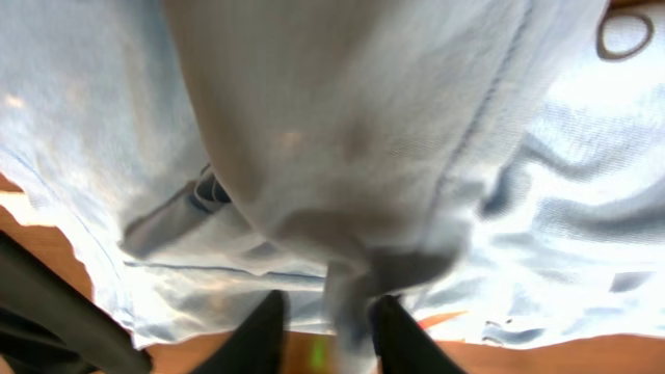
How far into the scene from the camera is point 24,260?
0.224 meters

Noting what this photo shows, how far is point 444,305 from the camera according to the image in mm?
211

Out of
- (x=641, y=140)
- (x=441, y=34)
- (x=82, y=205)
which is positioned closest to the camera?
(x=441, y=34)

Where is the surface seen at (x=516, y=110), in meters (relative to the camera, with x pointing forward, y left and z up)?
(0.095, -0.052, 0.022)

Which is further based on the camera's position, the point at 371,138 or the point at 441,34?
the point at 371,138

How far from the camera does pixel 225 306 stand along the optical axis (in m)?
0.239

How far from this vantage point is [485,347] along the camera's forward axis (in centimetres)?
27.8

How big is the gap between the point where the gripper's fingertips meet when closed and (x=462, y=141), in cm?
6.3

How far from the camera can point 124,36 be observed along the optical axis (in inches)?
4.44

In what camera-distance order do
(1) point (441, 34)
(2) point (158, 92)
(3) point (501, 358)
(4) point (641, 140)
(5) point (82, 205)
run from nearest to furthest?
(1) point (441, 34), (4) point (641, 140), (2) point (158, 92), (5) point (82, 205), (3) point (501, 358)

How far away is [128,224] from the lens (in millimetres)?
190

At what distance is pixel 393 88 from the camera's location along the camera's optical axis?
0.092 meters

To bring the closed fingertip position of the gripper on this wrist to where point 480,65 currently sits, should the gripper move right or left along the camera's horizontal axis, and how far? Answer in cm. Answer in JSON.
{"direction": "right", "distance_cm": 3.8}

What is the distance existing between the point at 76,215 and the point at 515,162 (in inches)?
8.60

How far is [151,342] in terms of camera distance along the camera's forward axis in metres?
0.264

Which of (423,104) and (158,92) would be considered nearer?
(423,104)

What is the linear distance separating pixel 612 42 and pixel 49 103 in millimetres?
191

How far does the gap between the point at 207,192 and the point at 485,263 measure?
13.4 cm

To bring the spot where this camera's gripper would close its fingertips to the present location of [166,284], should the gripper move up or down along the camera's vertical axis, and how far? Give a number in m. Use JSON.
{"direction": "down", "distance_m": 0.031}

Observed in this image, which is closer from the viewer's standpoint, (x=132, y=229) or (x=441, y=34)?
(x=441, y=34)

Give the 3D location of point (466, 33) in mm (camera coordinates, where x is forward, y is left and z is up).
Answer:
(79, -31, 36)

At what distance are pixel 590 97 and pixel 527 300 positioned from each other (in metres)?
0.140

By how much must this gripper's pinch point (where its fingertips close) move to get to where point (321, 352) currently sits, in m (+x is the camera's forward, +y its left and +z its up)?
(0.221, 0.011, -0.121)

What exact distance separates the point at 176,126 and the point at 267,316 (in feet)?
0.318

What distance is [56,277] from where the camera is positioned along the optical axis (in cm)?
24.4

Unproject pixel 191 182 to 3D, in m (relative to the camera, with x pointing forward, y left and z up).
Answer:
(0.160, 0.068, 0.003)

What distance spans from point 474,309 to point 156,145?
0.665ft
